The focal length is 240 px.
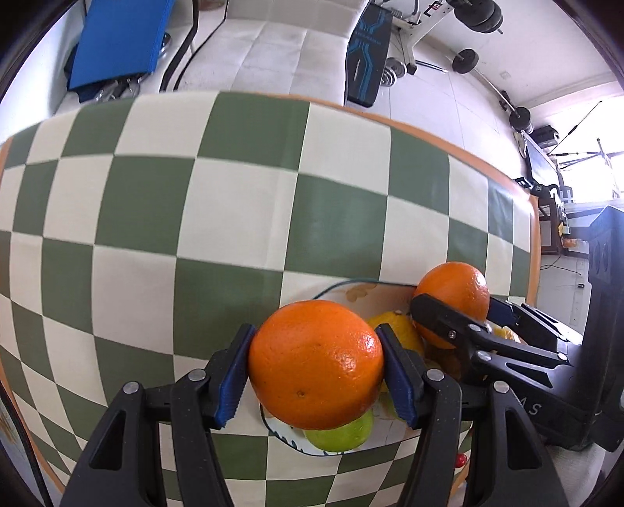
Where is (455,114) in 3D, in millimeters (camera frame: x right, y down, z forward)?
(953, -1017, 1163)

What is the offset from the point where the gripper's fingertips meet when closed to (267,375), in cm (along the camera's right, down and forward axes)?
(-1.8, 0.9, -4.3)

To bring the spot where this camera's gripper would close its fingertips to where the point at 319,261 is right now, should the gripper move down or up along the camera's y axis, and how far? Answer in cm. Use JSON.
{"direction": "up", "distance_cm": 3.7}

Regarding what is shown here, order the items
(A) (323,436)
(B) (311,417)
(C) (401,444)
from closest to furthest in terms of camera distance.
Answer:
(B) (311,417) < (A) (323,436) < (C) (401,444)

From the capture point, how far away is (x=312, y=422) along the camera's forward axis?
0.08 metres

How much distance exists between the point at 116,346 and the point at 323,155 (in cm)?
23.0

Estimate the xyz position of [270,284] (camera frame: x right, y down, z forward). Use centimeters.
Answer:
(-3.1, 1.4, 16.9)

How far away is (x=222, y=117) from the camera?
0.15 meters

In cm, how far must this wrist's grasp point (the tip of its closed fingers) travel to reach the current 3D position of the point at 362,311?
5.8

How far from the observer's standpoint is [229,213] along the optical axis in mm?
159

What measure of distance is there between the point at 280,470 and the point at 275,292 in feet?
0.62

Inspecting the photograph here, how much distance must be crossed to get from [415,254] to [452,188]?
9.3 centimetres

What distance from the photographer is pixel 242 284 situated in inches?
6.44

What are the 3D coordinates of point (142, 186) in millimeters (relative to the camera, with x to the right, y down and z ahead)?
(-128, -59, 139)

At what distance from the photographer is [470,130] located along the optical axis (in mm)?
1205

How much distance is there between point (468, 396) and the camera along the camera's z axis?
0.211 ft

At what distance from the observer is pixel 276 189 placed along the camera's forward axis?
0.17m

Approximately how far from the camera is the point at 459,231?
8.66 inches

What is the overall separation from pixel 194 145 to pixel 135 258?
0.10m

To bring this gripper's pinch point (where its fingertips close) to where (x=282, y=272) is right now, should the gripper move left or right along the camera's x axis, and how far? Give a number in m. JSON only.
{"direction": "left", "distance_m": 0.022}

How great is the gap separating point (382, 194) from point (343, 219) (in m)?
0.04

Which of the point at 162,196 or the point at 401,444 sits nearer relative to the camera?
the point at 162,196

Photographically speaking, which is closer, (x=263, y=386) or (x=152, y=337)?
(x=263, y=386)

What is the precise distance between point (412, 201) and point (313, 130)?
0.352 ft

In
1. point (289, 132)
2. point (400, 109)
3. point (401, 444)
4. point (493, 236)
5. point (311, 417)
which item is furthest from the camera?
point (400, 109)

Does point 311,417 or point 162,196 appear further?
point 162,196

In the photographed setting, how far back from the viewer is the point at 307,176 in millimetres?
173
